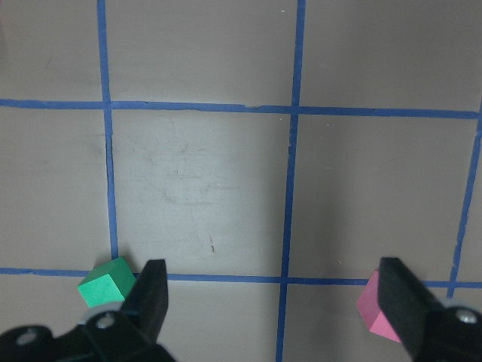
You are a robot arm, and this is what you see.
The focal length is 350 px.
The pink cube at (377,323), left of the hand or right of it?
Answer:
right
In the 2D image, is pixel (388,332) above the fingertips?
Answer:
no
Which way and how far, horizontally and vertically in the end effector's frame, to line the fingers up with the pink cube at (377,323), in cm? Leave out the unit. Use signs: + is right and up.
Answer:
[15.0, -20.2]
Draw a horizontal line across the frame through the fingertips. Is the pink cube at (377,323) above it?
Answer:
no
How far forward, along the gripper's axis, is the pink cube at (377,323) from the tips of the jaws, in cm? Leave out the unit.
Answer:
25.9
